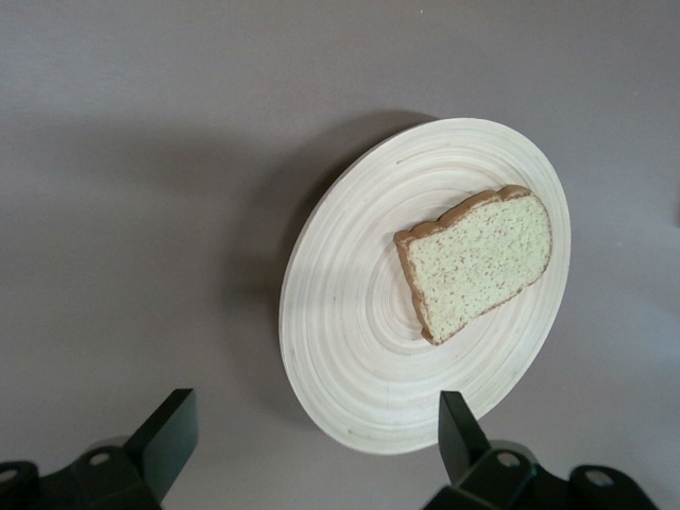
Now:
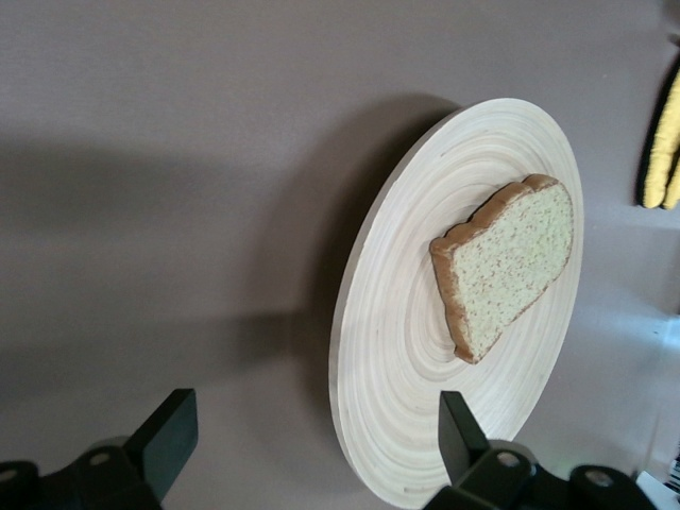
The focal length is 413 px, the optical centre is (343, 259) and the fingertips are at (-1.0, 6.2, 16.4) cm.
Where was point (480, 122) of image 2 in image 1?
[440, 137]
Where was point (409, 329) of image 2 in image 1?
[371, 304]
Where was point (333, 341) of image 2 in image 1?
[282, 294]
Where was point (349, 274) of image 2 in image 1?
[296, 248]
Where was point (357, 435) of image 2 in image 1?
[303, 373]
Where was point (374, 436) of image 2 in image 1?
[324, 380]
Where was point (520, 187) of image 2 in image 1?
[489, 195]
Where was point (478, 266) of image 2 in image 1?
[438, 259]
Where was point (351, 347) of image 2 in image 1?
[301, 301]
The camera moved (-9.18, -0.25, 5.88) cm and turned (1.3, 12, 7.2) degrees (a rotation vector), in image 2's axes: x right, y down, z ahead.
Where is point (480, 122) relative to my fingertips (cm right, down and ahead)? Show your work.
Same point in image 1: (440, 137)
Lens distortion: small
Without the rotation = (440, 137) rotated by (-1.3, -12, -7.2) degrees = (337, 144)
Disparity in x = 337 - 480 = -143 px
Pixels from centre = 337 - 343 = -6 px
Depth = (focal length * move right - pixels from centre * move ahead) / disparity = (413 * (-9.18) - (-6) * 5.88) / (-143) = (-3791.34 - (-35.28)) / (-143) = -3756.06 / (-143) = 26.3 cm
Right of the camera = (x - centre x) * depth / focal length = (480 - 343) * 26.3 / 413 = 8.7 cm
Down from the camera = (y - centre y) * depth / focal length = (122 - 259) * 26.3 / 413 = -8.7 cm
Offset = (right, down, depth) - fingertips = (8.7, -8.7, 26.3) - (-1.0, 6.2, 16.4) = (9.7, -14.9, 9.9) cm
Would the fingertips close on that exact spot? no
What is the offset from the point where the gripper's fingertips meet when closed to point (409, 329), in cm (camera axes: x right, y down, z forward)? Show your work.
Same point in image 1: (371, 304)
Lens distortion: small
Without the rotation = (371, 304) rotated by (-1.3, -12, -7.2) degrees = (290, 315)
Disparity in x = 290 - 409 = -119 px
Pixels from centre = 290 - 343 = -53 px
Depth = (focal length * move right - pixels from centre * move ahead) / disparity = (413 * (-9.18) - (-53) * 5.88) / (-119) = (-3791.34 - (-311.64)) / (-119) = -3479.7 / (-119) = 29.2 cm
Right of the camera = (x - centre x) * depth / focal length = (409 - 343) * 29.2 / 413 = 4.7 cm
Down from the camera = (y - centre y) * depth / focal length = (329 - 259) * 29.2 / 413 = 4.9 cm
Offset = (right, down, depth) - fingertips = (4.7, 4.9, 29.2) - (-1.0, 6.2, 16.4) = (5.7, -1.3, 12.8) cm
Would the fingertips close on that exact spot? no
